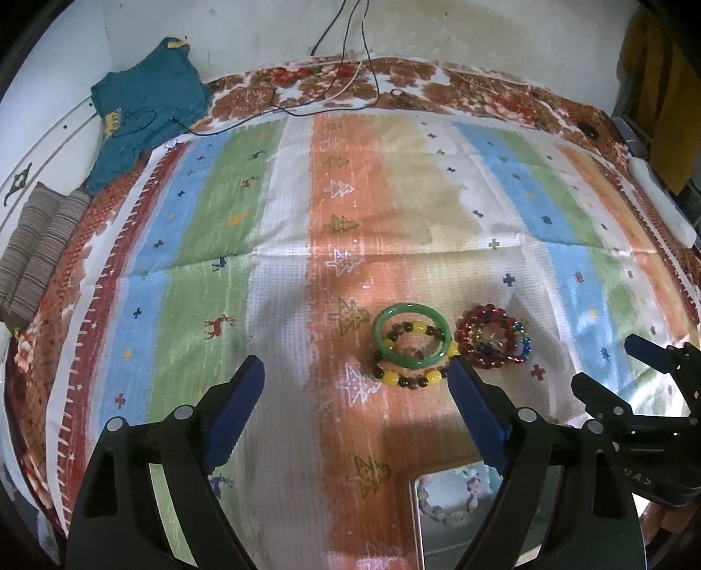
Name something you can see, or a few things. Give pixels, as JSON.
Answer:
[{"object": "yellow-and-brown bead bracelet", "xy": [396, 378]}, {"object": "folded striped cloth", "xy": [43, 247]}, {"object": "white bar", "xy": [661, 202]}, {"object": "red bead bracelet", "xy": [490, 312]}, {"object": "green bangle", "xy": [412, 307]}, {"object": "teal garment", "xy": [145, 114]}]

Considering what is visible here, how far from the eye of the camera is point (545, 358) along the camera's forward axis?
9.22 inches

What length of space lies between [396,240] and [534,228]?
226 millimetres

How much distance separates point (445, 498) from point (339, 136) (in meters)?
0.55

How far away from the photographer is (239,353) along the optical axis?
0.779 feet

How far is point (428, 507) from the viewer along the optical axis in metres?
0.17

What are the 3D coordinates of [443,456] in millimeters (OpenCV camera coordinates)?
(77, 146, 195)

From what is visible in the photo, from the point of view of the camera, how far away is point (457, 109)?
22.11 inches

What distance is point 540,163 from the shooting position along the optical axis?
1.486 ft

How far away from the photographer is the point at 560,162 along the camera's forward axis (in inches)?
18.66

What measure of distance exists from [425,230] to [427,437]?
0.778 feet

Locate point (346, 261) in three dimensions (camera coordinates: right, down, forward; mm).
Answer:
(-9, -30, 297)

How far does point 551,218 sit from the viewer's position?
0.35 m

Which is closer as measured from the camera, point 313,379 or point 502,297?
point 313,379

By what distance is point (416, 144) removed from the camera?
1.438ft

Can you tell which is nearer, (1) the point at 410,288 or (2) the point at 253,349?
(2) the point at 253,349

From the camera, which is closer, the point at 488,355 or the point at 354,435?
the point at 354,435

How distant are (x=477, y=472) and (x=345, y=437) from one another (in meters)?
0.12
